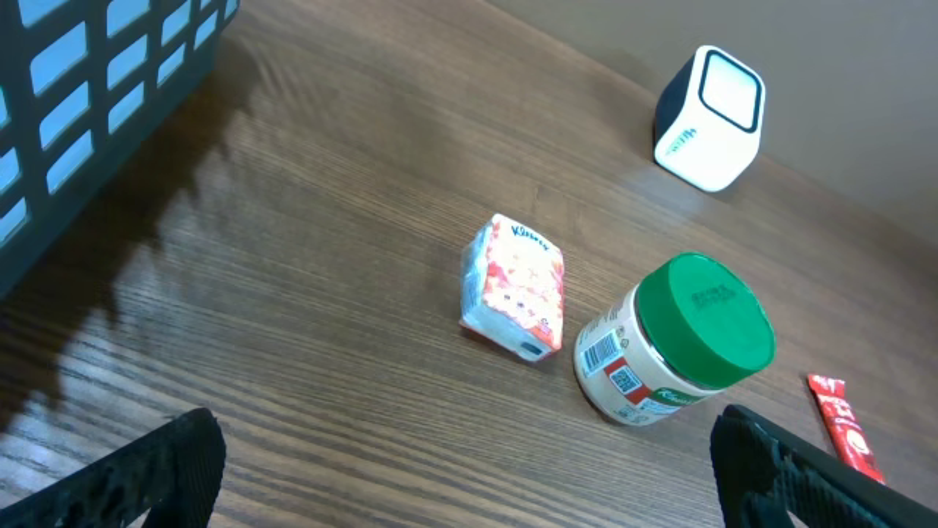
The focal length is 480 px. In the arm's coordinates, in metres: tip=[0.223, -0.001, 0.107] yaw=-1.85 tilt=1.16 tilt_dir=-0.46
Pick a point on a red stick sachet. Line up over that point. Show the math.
Red stick sachet: pixel (828, 387)
Going straight down, the gripper lands: below the picture
Gap right in the picture: about 0.357 m
Gap up in the picture: about 0.122 m
Picture right, in the arm's axes = (cos(yaw), sin(yaw)) = (cos(-1.85), sin(-1.85)) = (-0.276, -0.961)
Picture up, in the arm's axes = (-sin(yaw), cos(yaw)) = (0.961, -0.276)
Move = gap right * picture right + gap up * picture up = 0.357 * (-0.276, -0.961) + 0.122 * (0.961, -0.276) = (0.019, -0.377) m
New position = tip + move = (0.223, -0.001) + (0.019, -0.377) = (0.242, -0.378) m
Distance to move = sqrt(0.019^2 + (-0.377)^2) = 0.377 m
Lined up before the move (within 0.02 m)? 0.377 >= 0.02, so no
